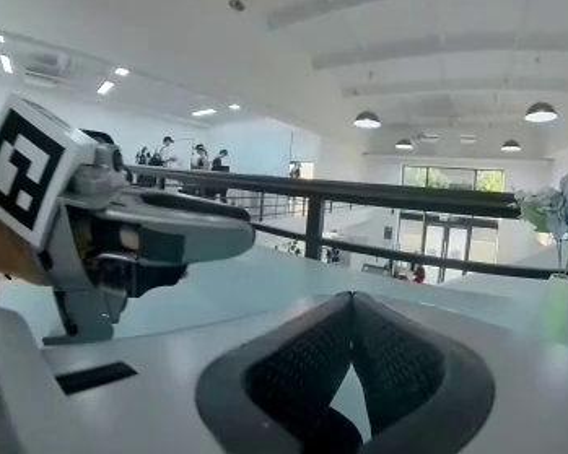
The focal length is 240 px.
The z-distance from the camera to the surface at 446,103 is 395 cm.
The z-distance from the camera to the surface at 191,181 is 154 cm.
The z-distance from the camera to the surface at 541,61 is 185 cm.
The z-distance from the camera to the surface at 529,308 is 38 cm.
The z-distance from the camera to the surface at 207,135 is 565 cm.
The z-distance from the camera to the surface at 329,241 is 94 cm.
